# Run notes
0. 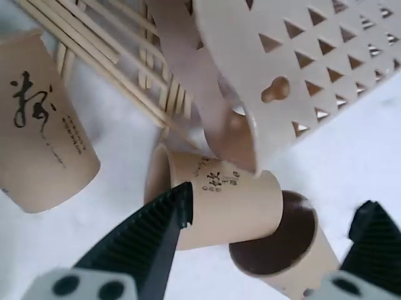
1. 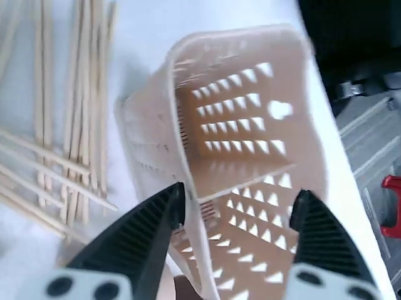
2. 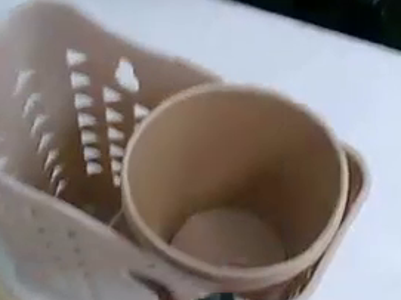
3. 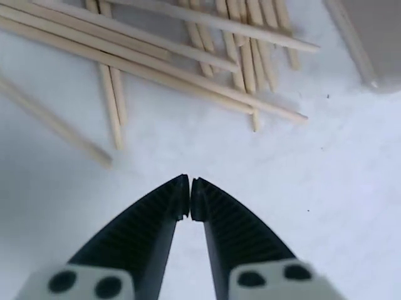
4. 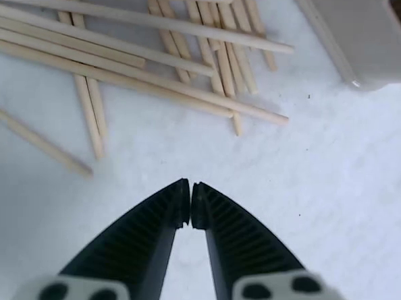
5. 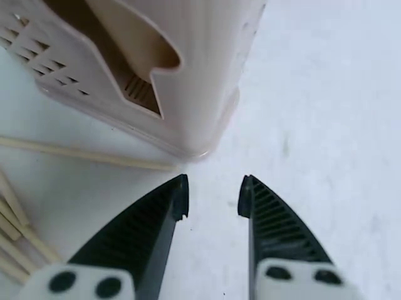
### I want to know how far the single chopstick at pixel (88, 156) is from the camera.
About 0.203 m.

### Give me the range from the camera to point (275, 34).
About 0.243 m.

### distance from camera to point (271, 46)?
About 0.239 m.

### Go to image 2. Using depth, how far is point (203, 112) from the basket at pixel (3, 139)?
About 0.094 m.

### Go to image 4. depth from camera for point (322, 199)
About 0.193 m.

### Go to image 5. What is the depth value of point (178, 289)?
About 0.179 m.

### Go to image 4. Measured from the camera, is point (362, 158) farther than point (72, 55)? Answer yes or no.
Yes.

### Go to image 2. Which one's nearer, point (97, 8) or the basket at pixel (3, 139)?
The basket at pixel (3, 139).

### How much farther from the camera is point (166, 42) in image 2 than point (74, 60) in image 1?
0.240 m.

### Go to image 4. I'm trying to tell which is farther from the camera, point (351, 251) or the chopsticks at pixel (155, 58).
Point (351, 251).

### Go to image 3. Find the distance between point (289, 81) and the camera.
About 0.168 m.

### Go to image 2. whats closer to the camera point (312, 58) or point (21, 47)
Point (21, 47).

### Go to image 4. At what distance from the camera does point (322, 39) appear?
About 0.173 m.

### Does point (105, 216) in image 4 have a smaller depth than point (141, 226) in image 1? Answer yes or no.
No.

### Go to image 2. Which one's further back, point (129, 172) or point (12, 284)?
Point (12, 284).

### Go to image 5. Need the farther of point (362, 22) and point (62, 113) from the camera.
Point (362, 22).

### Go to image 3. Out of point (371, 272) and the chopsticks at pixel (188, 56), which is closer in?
The chopsticks at pixel (188, 56).

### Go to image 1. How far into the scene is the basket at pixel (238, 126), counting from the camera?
About 0.229 m.

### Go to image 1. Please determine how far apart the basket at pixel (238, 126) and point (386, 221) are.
About 1.664 m.

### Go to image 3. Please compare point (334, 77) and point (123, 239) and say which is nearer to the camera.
Point (123, 239).

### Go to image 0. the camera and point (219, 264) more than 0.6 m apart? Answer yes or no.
No.

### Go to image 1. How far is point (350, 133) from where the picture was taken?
About 1.380 m.

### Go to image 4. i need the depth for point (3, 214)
About 0.180 m.

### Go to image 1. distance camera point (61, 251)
About 0.240 m.

